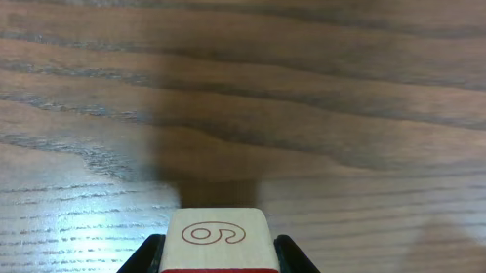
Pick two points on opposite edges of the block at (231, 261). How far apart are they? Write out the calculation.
Physical size ≈ 2.9 cm
Edges: (161, 261), (277, 261)
Apparent size = 277 − 161 = 116 px
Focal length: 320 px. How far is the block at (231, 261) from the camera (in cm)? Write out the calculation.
Distance from the camera = focal length × physical size / apparent size = 320 × 2.9 / 116 = 8.0 cm
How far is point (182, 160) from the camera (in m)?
0.118
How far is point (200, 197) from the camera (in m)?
0.121
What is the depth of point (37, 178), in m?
0.115
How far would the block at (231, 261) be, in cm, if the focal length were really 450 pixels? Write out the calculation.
Distance from the camera = focal length × physical size / apparent size = 450 × 2.9 / 116 = 11.2 cm
